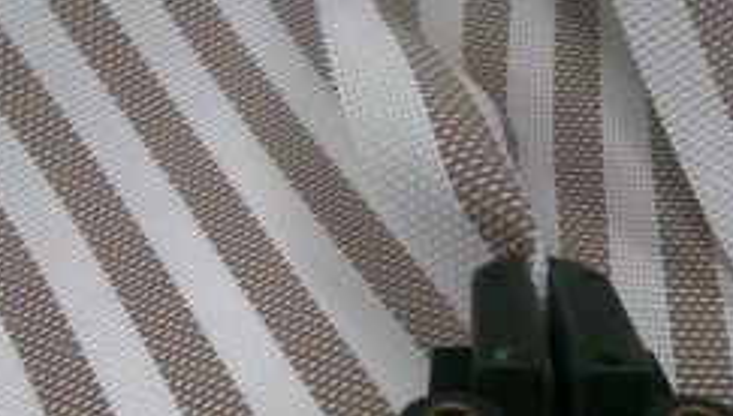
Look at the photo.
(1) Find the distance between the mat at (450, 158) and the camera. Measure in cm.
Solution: About 12.8 cm from the camera.
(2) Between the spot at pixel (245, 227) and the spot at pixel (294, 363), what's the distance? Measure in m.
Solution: Roughly 0.040 m.
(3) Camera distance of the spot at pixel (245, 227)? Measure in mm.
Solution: 175 mm.
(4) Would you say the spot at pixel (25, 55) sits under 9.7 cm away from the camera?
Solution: No.
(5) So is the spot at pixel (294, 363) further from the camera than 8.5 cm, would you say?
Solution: Yes.
